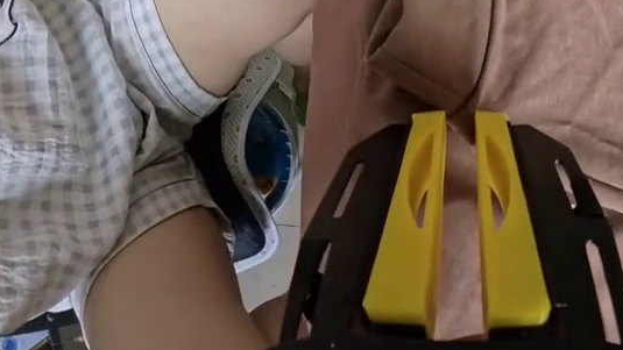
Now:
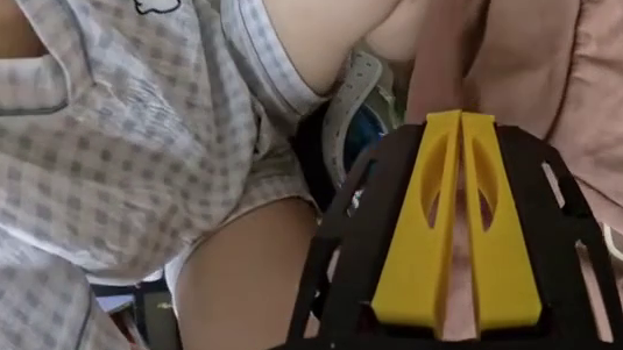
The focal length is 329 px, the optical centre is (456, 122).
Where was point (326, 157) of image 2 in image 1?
[227, 155]
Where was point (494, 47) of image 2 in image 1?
[409, 5]
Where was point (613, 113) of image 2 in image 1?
[526, 64]
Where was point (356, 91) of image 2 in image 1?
[256, 85]
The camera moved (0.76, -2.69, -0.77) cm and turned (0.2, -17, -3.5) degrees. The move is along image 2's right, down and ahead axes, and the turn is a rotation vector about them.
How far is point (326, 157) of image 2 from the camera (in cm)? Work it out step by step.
In image 1: (227, 155)
Lens distortion: too large to triangulate
Depth ≈ 53.9 cm
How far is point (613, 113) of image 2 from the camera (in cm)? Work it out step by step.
In image 1: (526, 64)
Lens distortion: too large to triangulate
Depth ≈ 19.4 cm
